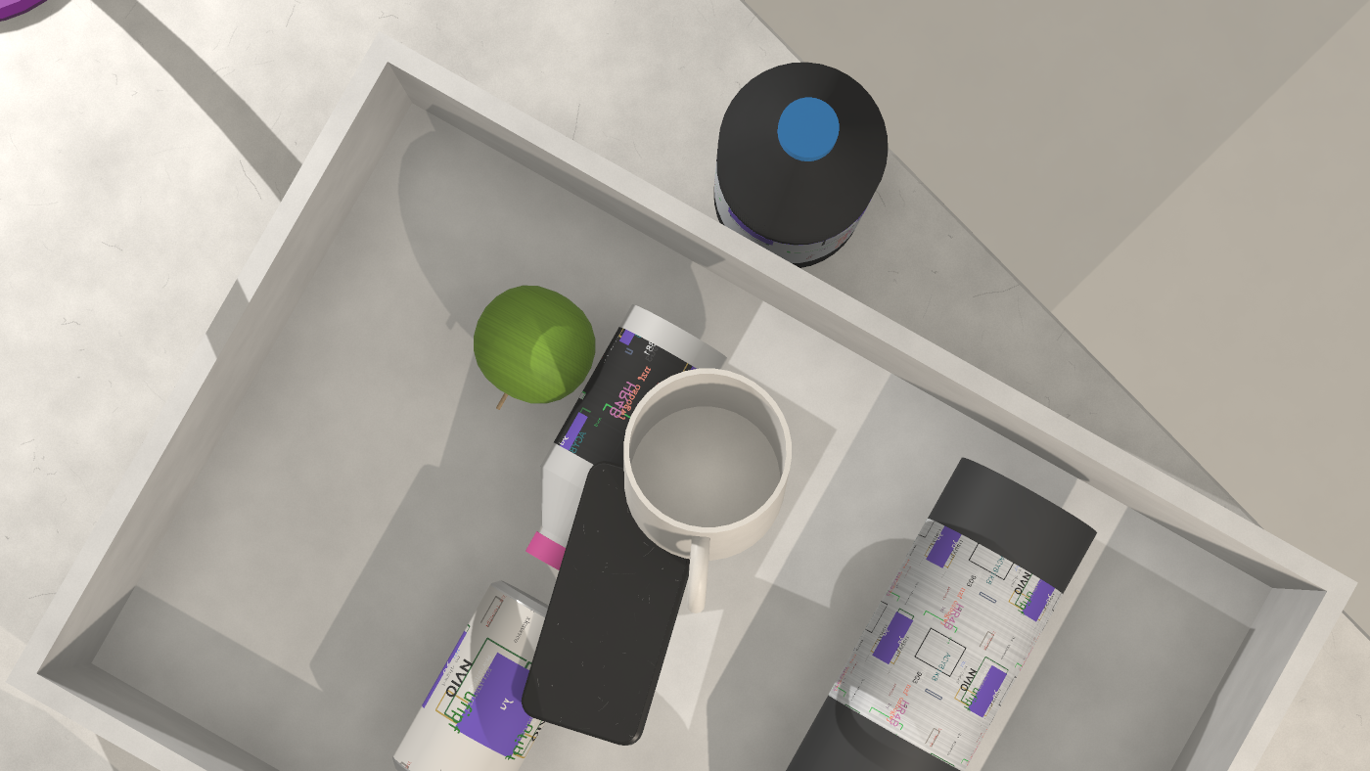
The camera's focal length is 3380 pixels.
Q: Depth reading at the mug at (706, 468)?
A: Close to 6.1 ft.
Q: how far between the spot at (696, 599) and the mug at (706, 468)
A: I'd say 0.3 ft.
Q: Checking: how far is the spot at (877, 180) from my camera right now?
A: About 5.7 ft.
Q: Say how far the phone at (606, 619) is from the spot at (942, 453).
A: About 0.8 ft.
